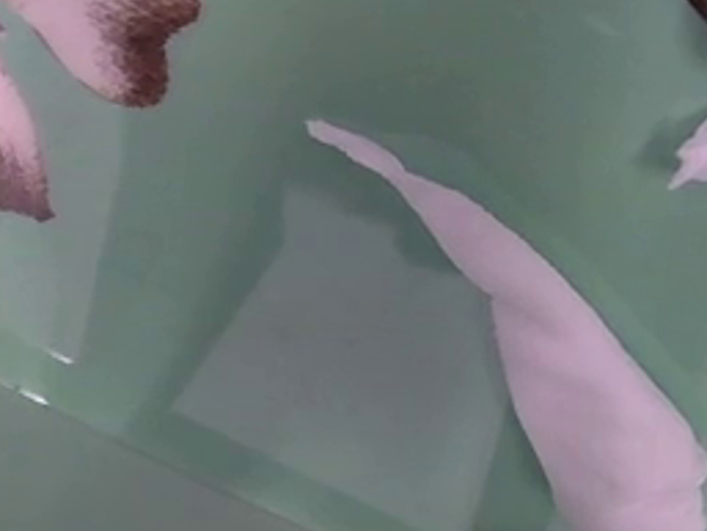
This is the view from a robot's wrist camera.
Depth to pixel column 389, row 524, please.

0.145 m

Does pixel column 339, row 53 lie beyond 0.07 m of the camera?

Yes

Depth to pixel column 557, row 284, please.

0.120 m

